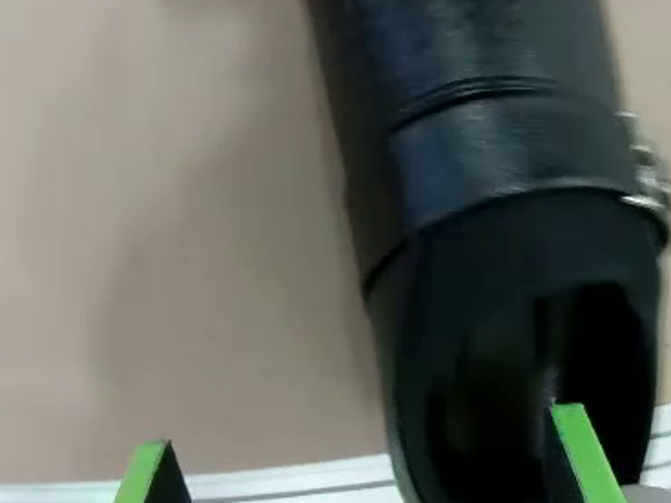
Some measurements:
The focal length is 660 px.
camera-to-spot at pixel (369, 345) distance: 22.8 cm
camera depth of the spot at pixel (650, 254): 12.9 cm
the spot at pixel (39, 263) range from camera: 20.5 cm
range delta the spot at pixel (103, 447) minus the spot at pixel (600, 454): 11.9 cm
